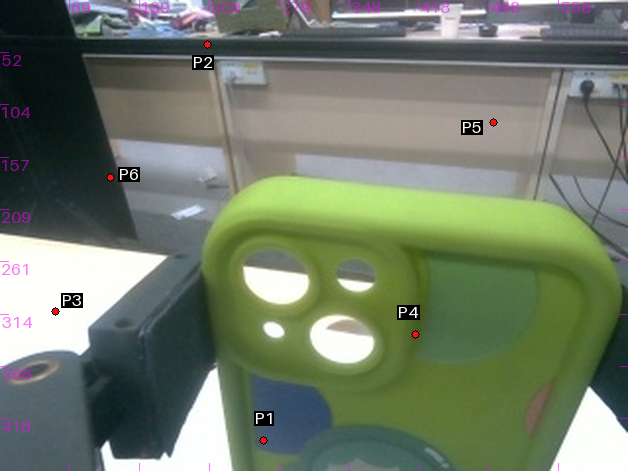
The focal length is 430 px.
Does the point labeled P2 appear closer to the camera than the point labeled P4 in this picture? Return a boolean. false
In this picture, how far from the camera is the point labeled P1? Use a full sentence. The camera's distance to the point labeled P1 comes out to 9.7 centimeters.
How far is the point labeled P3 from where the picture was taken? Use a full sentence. Relative to the camera, the point labeled P3 sits at a depth of 42.7 centimeters.
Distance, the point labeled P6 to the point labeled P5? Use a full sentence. The point labeled P6 and the point labeled P5 sit about 130.2 centimeters from each other.
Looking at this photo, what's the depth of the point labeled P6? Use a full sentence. From where the picture was taken, the point labeled P6 is about 145.6 centimeters away.
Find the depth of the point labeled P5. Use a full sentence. In camera coordinates, the point labeled P5 has a depth of 142.8 centimeters.
